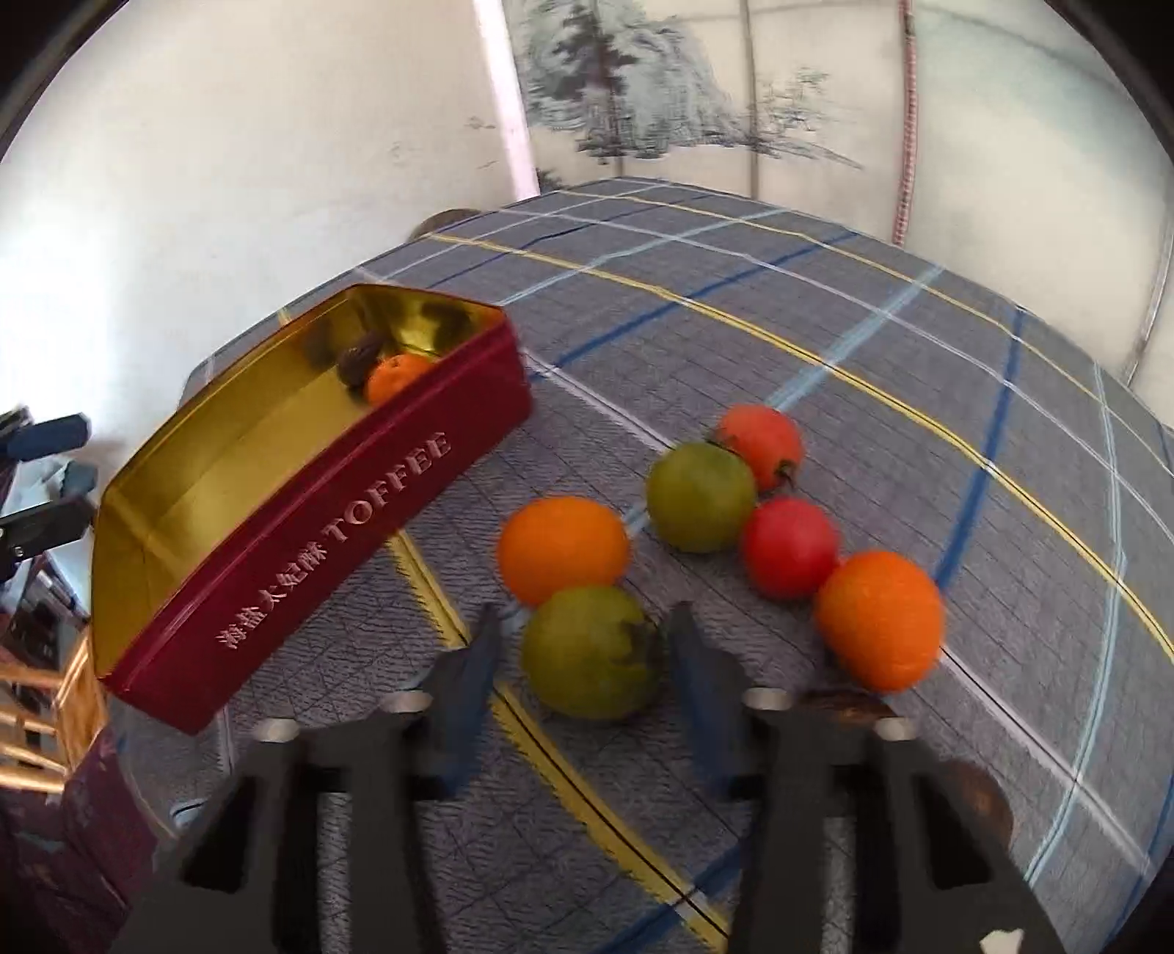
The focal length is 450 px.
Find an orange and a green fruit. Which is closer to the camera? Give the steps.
Orange: at (878, 610), depth ≈ 9.2 cm
Green fruit: at (703, 494), depth ≈ 13.0 cm
Depths: 9.2 < 13.0
Closer: orange
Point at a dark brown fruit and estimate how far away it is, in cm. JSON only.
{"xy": [356, 362], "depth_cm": 23.9}
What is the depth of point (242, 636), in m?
0.127
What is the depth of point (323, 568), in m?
0.149
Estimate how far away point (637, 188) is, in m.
0.549
